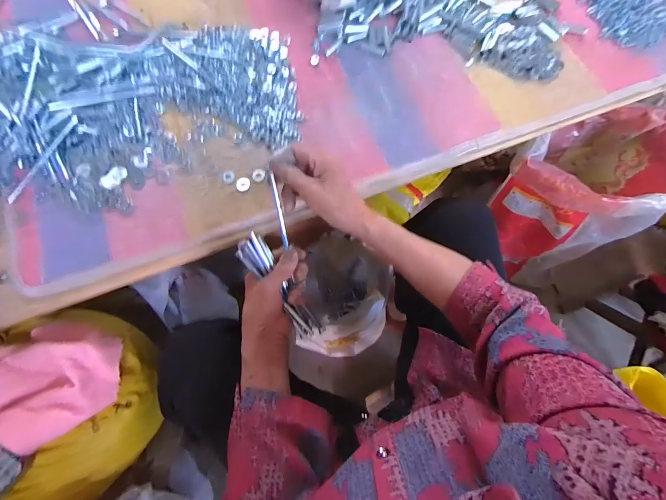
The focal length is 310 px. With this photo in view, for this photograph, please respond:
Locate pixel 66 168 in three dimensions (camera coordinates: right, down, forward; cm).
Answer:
(-37.4, -11.4, 43.2)

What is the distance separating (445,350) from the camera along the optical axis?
467mm

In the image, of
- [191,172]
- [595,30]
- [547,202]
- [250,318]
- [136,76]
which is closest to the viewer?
[250,318]

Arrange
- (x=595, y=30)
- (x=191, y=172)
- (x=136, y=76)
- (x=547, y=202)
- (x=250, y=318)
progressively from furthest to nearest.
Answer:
1. (x=547, y=202)
2. (x=595, y=30)
3. (x=136, y=76)
4. (x=191, y=172)
5. (x=250, y=318)

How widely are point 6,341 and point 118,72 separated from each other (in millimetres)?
427

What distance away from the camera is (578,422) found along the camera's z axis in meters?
0.205

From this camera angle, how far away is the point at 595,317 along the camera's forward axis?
900mm

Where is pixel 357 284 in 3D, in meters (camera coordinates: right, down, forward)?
(0.069, 0.098, 0.873)

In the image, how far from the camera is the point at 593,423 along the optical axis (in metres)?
0.198

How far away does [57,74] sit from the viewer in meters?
0.460

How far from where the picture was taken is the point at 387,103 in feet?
1.647

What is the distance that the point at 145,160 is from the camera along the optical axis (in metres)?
0.452

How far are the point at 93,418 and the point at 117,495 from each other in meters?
0.146

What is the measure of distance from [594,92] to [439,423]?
0.602 meters

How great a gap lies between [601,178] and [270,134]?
2.655 ft

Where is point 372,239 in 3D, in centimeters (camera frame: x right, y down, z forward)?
(4.7, -1.2, 36.3)

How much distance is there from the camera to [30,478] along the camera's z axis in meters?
0.366

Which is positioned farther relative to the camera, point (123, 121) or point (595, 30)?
point (595, 30)

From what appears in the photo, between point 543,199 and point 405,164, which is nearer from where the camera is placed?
point 405,164

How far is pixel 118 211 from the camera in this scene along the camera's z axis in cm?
41.9

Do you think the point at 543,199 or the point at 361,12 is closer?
the point at 361,12

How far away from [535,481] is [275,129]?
1.561ft

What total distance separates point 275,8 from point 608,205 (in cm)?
72.4
